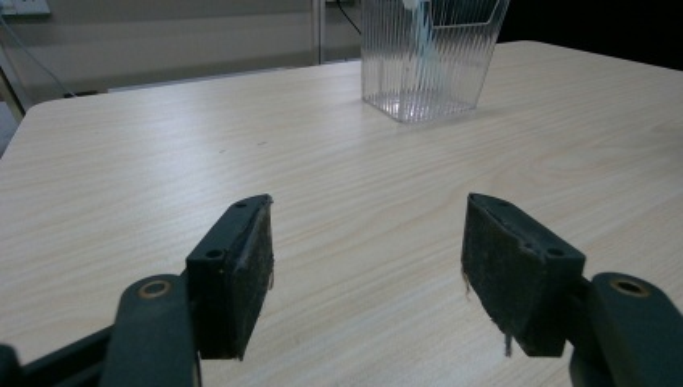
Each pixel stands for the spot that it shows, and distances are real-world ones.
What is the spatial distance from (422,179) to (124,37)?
1.48 meters

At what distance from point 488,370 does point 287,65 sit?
1.71 m

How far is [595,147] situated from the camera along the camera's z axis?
0.30 m

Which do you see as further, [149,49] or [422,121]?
[149,49]

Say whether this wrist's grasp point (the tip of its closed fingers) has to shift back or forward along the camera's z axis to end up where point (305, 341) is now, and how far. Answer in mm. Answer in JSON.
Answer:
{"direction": "forward", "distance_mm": 31}

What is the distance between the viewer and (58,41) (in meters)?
1.22

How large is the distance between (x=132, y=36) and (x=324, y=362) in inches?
61.30

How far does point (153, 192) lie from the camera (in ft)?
0.75

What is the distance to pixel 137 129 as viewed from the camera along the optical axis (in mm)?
306

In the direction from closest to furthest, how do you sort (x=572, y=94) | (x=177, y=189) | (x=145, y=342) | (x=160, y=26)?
(x=145, y=342) < (x=177, y=189) < (x=572, y=94) < (x=160, y=26)

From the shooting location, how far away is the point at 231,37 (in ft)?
4.85

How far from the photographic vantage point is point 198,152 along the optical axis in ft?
0.90

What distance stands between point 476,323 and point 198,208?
16.6 cm

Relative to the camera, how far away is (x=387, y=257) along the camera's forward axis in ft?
0.61

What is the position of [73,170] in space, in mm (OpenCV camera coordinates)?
(-193, -17, 249)

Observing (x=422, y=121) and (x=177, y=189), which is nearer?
(x=177, y=189)

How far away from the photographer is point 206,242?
0.242 ft

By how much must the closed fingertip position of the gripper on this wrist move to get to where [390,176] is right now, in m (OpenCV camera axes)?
(0.026, -0.020, 0.140)

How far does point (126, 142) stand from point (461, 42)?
0.30 meters

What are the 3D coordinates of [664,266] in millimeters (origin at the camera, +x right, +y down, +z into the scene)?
(173, 39, 186)

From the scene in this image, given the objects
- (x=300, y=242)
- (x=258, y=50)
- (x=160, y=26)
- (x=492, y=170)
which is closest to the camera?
(x=300, y=242)

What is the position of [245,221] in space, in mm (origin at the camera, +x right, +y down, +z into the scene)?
(-23, 7, 83)

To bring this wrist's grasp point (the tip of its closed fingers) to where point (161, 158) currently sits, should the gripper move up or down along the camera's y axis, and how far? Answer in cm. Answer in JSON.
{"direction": "up", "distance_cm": 3.4}

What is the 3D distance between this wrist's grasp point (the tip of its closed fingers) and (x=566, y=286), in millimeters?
58

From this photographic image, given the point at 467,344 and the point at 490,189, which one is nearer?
the point at 467,344

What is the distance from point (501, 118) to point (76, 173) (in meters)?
0.37

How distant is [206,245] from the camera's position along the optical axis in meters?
0.07
